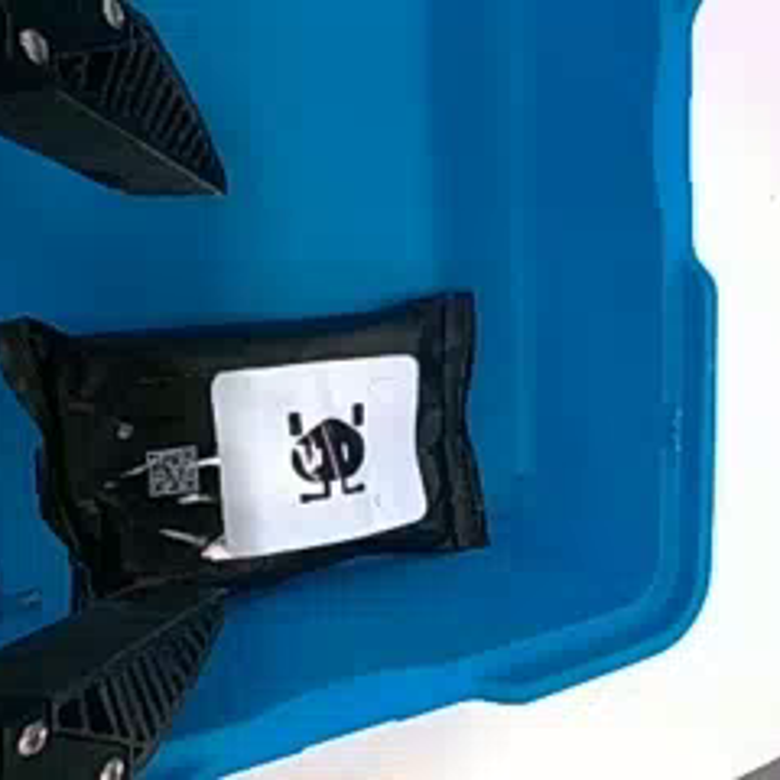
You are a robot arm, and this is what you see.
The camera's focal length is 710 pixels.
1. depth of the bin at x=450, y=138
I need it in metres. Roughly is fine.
0.25 metres.
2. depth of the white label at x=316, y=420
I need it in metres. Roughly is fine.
0.22 metres.
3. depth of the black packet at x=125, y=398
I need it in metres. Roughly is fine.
0.19 metres.
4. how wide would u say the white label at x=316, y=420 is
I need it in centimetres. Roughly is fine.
6 centimetres.
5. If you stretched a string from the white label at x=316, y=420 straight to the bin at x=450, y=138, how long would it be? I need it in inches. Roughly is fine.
4 inches.
